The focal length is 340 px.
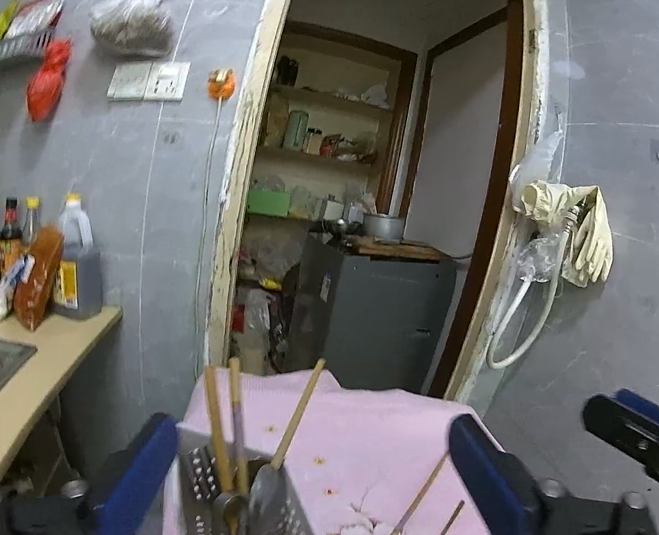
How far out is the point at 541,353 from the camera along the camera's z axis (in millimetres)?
791

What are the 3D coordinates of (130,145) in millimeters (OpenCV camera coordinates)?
(-402, -270, 594)

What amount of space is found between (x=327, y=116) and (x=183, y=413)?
180.0 centimetres

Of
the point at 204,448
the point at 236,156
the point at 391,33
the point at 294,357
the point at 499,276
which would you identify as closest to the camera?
the point at 204,448

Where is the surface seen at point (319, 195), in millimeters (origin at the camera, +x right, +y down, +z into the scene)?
(-58, -442, 2057)

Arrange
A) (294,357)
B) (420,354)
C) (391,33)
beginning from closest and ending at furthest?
(420,354), (294,357), (391,33)

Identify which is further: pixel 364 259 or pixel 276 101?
pixel 276 101

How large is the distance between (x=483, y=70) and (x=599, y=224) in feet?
3.254

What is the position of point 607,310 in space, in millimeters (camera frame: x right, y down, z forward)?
(655, 69, 605)

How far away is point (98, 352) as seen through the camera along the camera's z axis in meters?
0.668

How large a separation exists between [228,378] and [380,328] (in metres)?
0.813

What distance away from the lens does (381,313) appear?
3.986ft

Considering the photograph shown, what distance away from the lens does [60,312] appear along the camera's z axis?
0.546 metres

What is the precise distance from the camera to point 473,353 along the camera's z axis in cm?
90.7

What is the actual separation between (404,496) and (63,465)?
2.826 ft

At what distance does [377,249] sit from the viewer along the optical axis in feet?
3.981

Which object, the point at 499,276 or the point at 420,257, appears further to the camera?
the point at 420,257

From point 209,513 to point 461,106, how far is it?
1.688 m

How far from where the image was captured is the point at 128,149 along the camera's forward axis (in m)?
0.595

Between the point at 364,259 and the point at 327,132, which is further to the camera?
the point at 327,132

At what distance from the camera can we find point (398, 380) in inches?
51.41

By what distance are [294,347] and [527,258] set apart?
1155 millimetres

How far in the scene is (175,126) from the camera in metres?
0.609
